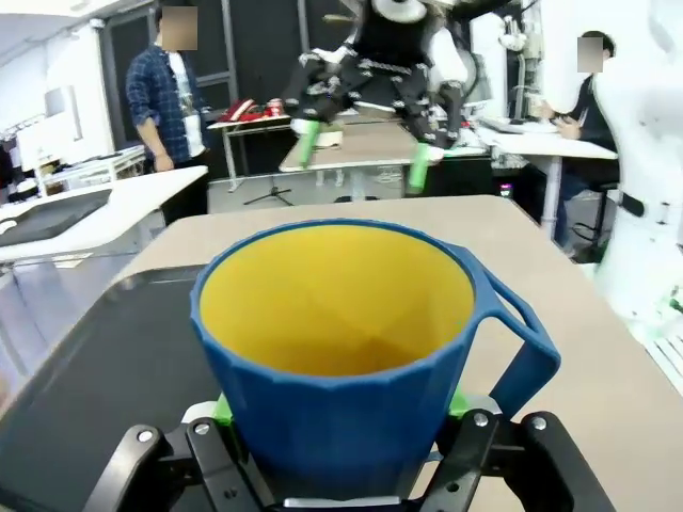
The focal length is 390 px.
> Please give distance of point (487, 364) from the mug at (343, 351).
18.3cm
> Please give distance of point (157, 63) from point (653, 436).
213.2cm
> Please give distance of point (529, 443) from point (260, 49).
468.2cm
